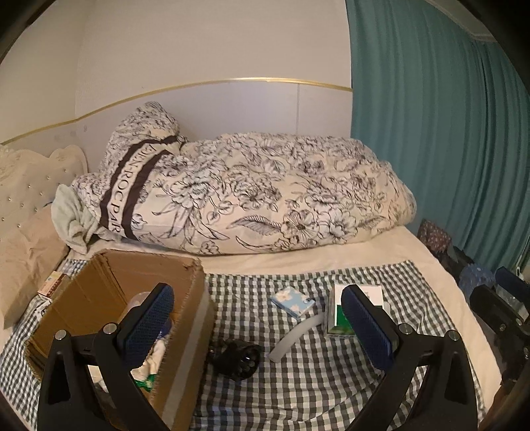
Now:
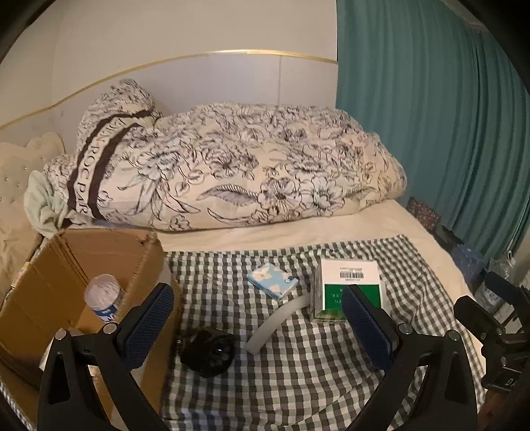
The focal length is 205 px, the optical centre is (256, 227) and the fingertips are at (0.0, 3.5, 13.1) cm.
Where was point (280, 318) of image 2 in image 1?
[298, 333]
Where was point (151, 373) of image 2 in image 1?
[191, 377]
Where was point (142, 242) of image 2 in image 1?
[187, 267]
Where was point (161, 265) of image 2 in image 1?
[204, 288]
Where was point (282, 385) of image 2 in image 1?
[299, 387]
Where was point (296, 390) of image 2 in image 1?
[310, 391]
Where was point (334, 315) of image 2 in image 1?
[344, 330]
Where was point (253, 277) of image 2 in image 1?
[276, 298]
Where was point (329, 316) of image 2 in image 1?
[340, 331]
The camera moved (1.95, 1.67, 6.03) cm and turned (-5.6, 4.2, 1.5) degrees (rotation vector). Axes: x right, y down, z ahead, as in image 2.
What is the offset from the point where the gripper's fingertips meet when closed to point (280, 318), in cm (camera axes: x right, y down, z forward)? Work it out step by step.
In image 1: (298, 333)
Lens distortion: too large to triangulate
Depth ≈ 29.7 cm
Right of the camera ≈ 3.7 cm
Down from the camera ≈ 14.1 cm
From the fingertips = (right, down, depth) − fingertips = (3.7, 14.1, 29.7) − (0.0, 3.5, 13.1) = (3.7, 10.6, 16.6) cm
Between the fingers? no
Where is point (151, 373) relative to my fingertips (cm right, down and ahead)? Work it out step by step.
In image 1: (191, 377)
Lens distortion: too large to triangulate
Depth ≈ 16.4 cm
Right of the camera ≈ -11.8 cm
Down from the camera ≈ 16.4 cm
From the fingertips = (right, down, depth) − fingertips = (-11.8, 16.4, 16.4) − (0.0, 3.5, 13.1) = (-11.8, 12.9, 3.3) cm
Between the fingers? no
